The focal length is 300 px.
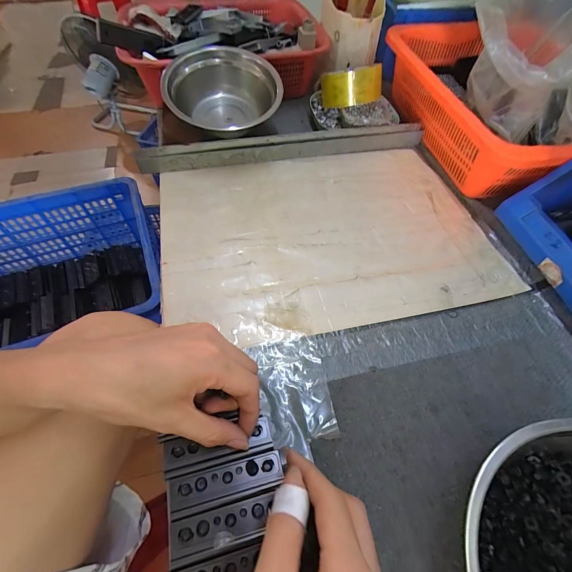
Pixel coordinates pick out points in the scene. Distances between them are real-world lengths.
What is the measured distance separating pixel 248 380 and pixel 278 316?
10.5 cm

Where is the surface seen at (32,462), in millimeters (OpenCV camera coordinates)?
(-207, 144, 241)

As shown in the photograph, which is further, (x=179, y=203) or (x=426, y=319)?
(x=179, y=203)

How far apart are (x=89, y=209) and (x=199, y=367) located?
0.62 meters

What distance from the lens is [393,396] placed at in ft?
0.96

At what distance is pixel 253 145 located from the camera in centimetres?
45.4

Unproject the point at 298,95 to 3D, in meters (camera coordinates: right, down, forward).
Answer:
(0.024, -0.377, 0.583)

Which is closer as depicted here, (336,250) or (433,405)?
(433,405)

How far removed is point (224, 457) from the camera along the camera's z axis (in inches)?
9.74

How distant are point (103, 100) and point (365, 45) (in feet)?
5.26

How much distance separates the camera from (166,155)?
0.43 meters

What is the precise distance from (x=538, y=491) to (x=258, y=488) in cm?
21.7

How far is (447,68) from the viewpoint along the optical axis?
22.21 inches

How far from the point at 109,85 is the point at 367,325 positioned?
74.79 inches

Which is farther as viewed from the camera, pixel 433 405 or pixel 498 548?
pixel 433 405

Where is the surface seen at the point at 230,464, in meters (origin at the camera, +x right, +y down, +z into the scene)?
(-0.046, 0.148, 0.245)

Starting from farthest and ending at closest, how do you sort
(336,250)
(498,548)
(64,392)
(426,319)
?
(336,250) → (426,319) → (498,548) → (64,392)

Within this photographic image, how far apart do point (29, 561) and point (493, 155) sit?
0.64m

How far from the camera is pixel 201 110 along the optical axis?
48.8 cm

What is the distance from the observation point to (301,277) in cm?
35.7

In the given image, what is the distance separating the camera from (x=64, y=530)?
0.27 meters

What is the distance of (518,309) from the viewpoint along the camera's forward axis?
355mm

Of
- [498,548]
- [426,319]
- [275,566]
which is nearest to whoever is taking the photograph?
[275,566]
